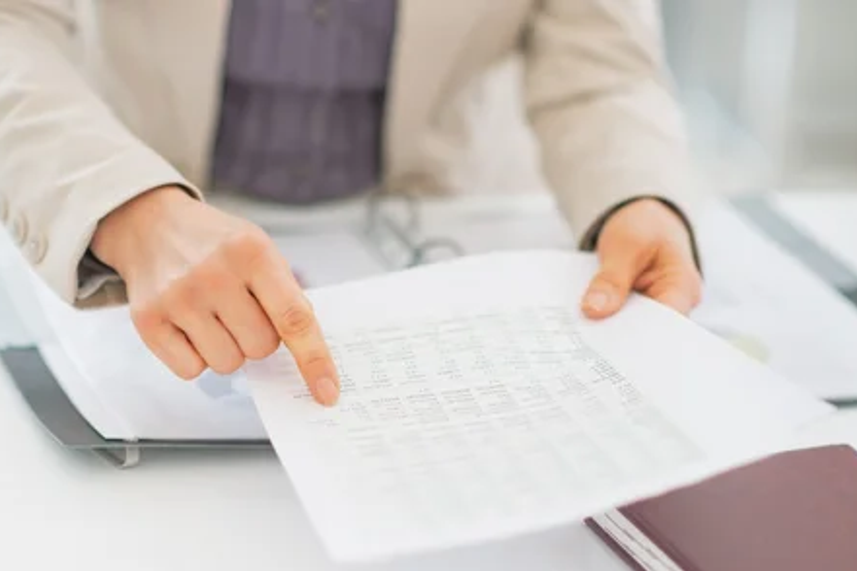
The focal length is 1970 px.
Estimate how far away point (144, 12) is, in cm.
132.0
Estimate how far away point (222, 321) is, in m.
1.03
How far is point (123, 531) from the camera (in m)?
1.00
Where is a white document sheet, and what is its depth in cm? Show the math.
Location: (510, 404)
Opposite edges: (265, 422), (824, 404)
Span in the image = sqrt((824 - 265)^2 + (422 - 404)^2) = 559 px
Real span ≈ 28.4 cm
Distance = focal length * real span / span in the image = 1970 * 28.4 / 559 = 100.1 cm
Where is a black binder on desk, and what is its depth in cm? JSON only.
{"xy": [34, 360], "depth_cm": 113.9}
